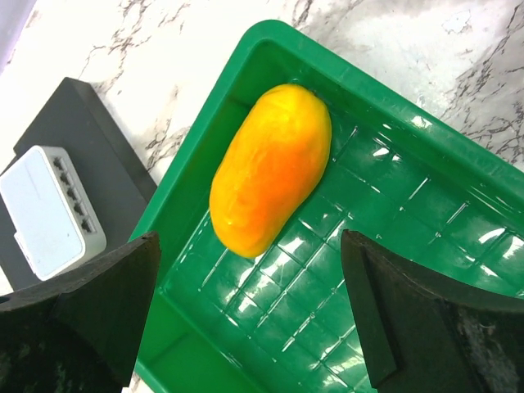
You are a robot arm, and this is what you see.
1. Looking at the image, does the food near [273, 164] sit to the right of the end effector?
Yes.
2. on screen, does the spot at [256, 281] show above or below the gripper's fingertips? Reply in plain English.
In the picture, the spot at [256, 281] is below the gripper's fingertips.
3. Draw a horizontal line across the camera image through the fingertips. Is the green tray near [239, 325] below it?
Yes.
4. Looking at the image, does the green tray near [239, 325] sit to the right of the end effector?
No.
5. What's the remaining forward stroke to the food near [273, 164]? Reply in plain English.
The food near [273, 164] lies ahead of the gripper tips, along the gripper axis, by 5.3 cm.
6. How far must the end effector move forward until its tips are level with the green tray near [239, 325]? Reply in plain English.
Projected onto the approach axis, the distance from the fingertips to the green tray near [239, 325] comes to 0.9 cm.
